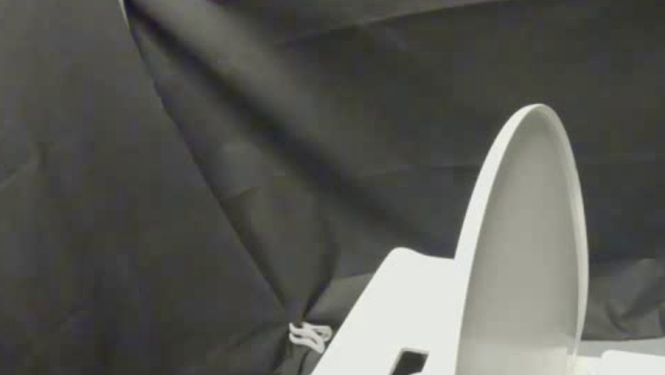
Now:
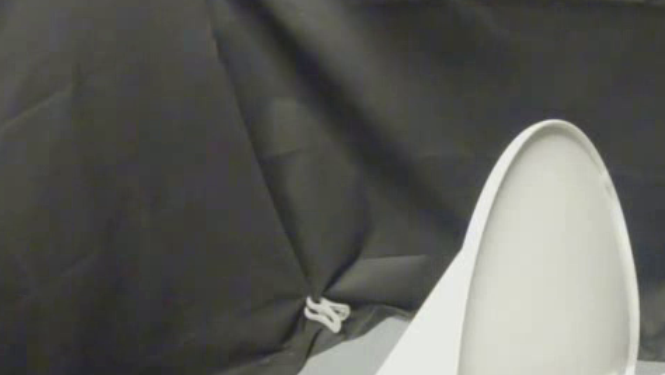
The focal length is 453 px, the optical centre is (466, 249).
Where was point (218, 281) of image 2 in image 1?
[203, 318]
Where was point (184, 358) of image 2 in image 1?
out of view
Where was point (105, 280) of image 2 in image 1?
[100, 330]
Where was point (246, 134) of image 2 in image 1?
[204, 179]
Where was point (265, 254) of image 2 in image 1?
[242, 288]
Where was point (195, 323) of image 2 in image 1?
[189, 360]
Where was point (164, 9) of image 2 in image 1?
[108, 74]
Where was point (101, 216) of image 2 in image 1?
[86, 273]
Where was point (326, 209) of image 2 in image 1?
[290, 238]
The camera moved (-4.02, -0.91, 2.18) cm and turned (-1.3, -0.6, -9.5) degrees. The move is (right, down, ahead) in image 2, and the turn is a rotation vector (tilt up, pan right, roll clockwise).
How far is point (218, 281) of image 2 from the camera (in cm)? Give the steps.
Same point in image 1: (203, 318)
Lens distortion: too large to triangulate
Depth ~ 42.3 cm
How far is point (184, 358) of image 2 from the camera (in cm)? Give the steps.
Same point in image 1: out of view, so can't triangulate
Depth ~ 38.9 cm
